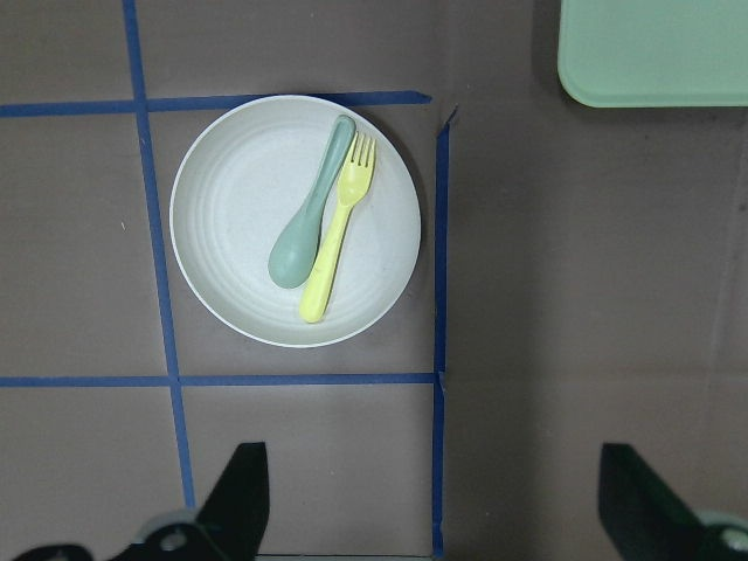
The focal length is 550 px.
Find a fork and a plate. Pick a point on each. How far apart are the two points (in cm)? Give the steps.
Fork: pixel (357, 172), depth ≈ 43.4 cm
Plate: pixel (248, 172), depth ≈ 44.9 cm
Gap across the image ≈ 9.0 cm
Depth gap = 44.9 − 43.4 = 1.5 cm
Distance = √(gap across the image² + depth gap²) = √(9.0² + 1.5²) = 9.1 cm
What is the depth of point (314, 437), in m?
0.513
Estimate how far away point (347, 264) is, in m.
0.470
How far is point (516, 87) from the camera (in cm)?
42.6
